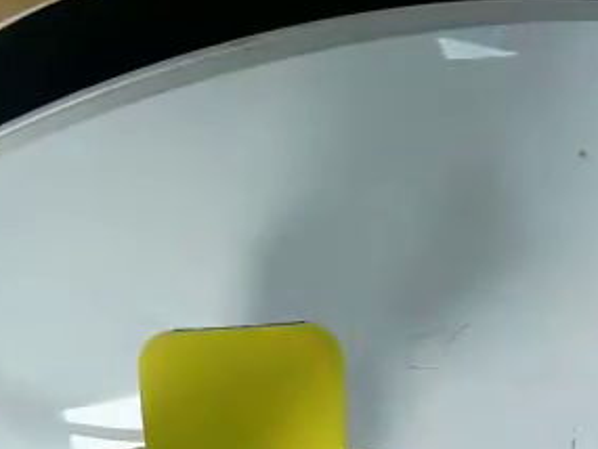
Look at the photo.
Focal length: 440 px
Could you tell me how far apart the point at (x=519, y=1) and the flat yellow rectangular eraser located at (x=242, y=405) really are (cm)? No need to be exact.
25 centimeters.
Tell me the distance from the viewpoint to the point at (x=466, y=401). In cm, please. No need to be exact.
18 centimeters.
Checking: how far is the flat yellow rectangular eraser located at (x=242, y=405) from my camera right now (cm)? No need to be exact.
9 centimeters.
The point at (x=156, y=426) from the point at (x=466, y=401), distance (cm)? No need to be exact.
15 centimeters.
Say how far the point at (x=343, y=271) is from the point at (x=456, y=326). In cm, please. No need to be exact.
6 centimeters.
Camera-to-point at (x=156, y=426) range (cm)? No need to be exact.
9 centimeters.
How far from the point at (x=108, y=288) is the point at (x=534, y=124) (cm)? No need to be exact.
22 centimeters.
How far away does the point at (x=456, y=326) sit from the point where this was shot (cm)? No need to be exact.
19 centimeters.
